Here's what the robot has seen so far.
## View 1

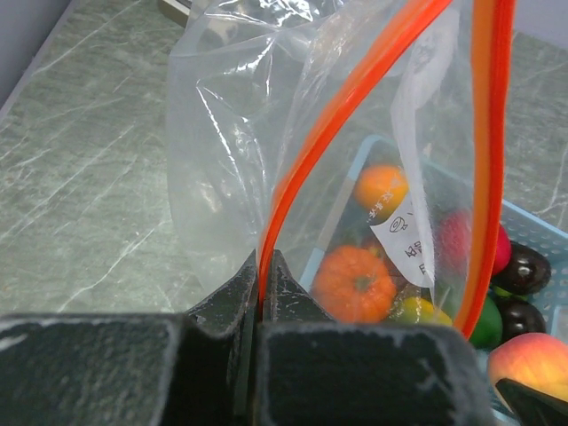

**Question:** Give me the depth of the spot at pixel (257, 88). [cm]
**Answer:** I'd say 29.1cm.

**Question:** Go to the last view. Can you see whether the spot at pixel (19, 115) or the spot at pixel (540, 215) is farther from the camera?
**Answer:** The farther one is the spot at pixel (540, 215).

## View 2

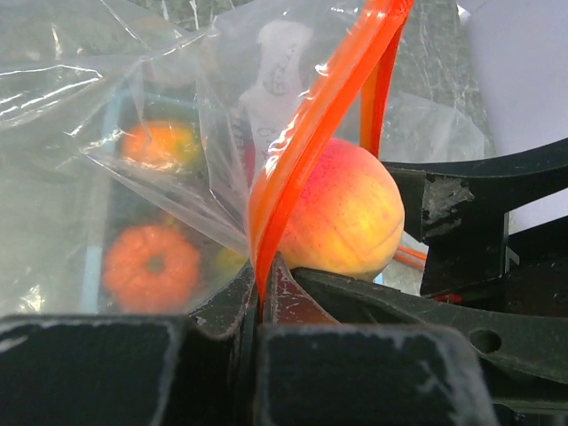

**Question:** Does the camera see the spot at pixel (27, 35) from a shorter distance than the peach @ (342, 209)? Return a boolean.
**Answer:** False

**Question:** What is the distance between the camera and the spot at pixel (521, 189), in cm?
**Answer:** It's roughly 16.2cm from the lens.

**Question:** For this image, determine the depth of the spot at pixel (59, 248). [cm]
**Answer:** 33.1cm or so.

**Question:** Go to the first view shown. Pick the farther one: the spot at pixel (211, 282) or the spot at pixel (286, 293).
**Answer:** It's the spot at pixel (211, 282).

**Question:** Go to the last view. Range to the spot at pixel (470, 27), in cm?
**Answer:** About 79.3cm from the camera.

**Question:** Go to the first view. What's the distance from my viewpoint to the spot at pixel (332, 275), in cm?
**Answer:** Around 22.8cm.

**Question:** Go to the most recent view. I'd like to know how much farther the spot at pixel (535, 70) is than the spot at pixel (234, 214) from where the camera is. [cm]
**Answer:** The spot at pixel (535, 70) sits 36.4cm further back.

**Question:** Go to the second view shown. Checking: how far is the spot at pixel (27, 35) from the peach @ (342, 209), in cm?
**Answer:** They're about 40.4cm apart.

